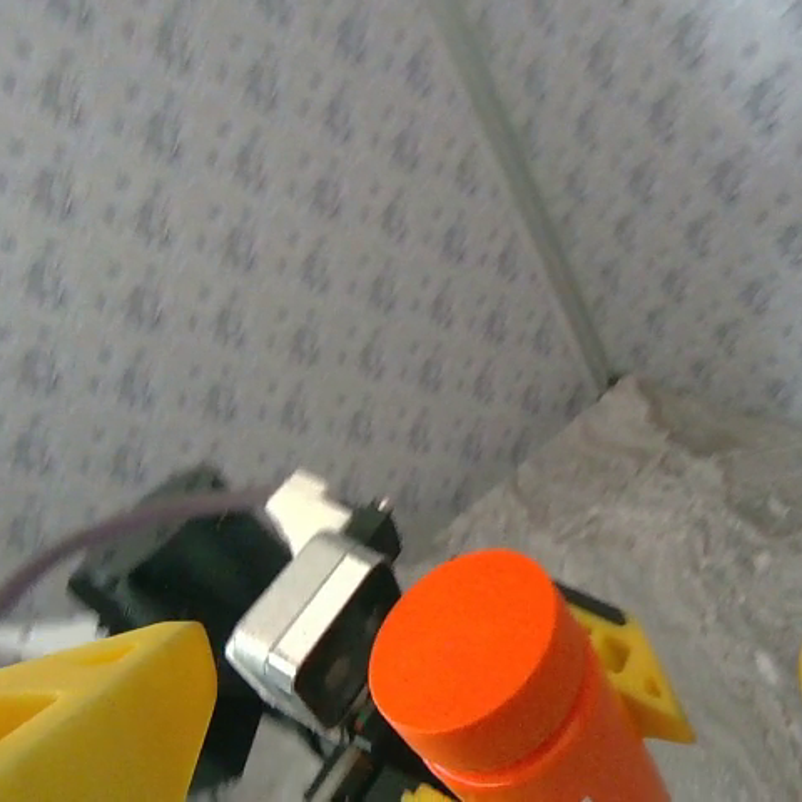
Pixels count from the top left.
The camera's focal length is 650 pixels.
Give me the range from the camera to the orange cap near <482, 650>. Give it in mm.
Looks like 147 mm.
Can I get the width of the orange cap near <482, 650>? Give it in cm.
4.6 cm wide.
